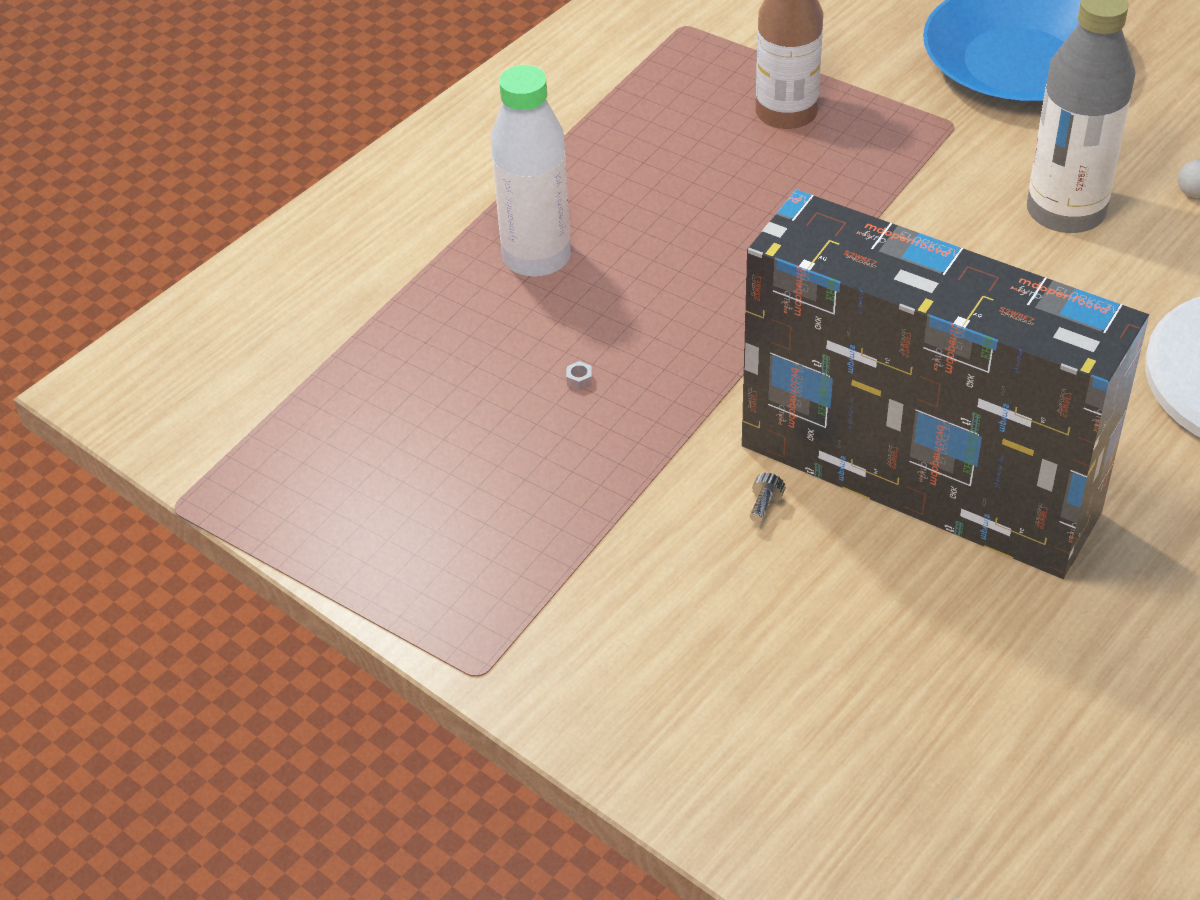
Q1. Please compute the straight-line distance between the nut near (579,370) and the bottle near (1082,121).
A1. About 0.37 meters

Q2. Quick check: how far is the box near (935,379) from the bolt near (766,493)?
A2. About 0.14 meters

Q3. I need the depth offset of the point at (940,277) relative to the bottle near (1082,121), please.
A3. About -0.20 meters

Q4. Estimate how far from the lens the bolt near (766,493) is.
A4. About 1.17 meters

